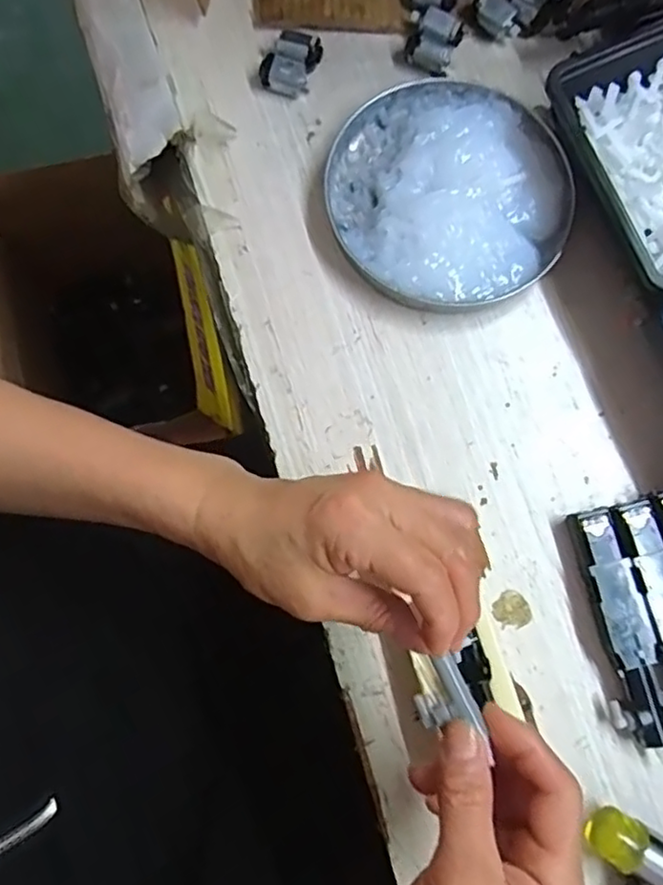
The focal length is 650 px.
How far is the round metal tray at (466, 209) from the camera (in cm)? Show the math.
Endpoints: (324, 195), (576, 195)
True span ≈ 15.0 cm
Apparent span = 576 - 324 = 252 px
Depth = focal length × true span / apparent span = 650 × 15.0 / 252 = 38.7 cm
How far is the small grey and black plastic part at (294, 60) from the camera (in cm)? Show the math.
Endpoints: (305, 33), (275, 93)
True span ≈ 4.2 cm
Apparent span = √((305 - 275)² + (93 - 33)²) = 67 px
Depth = focal length × true span / apparent span = 650 × 4.2 / 67 = 40.7 cm
